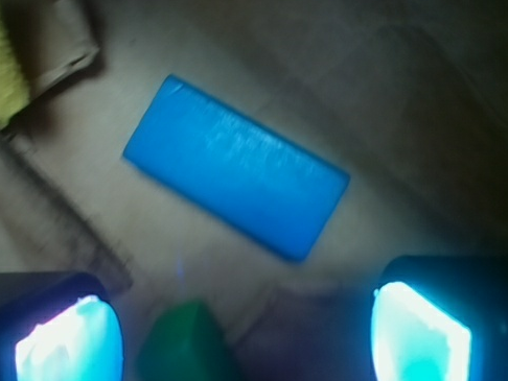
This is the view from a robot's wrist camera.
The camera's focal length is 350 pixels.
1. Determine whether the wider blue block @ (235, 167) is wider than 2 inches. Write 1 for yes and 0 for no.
0
